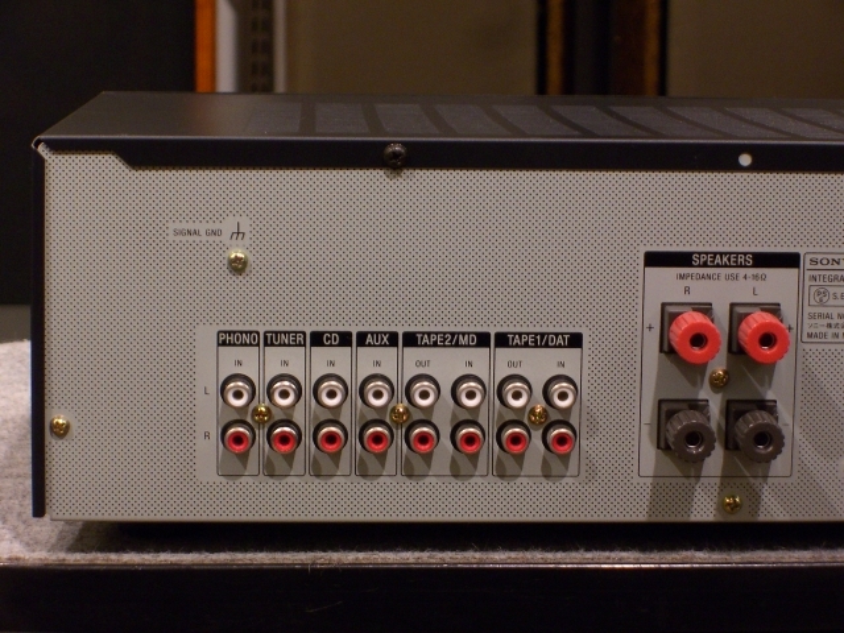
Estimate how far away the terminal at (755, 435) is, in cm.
84.1
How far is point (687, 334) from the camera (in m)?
0.826
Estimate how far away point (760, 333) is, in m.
0.830
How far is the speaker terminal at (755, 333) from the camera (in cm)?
83.7
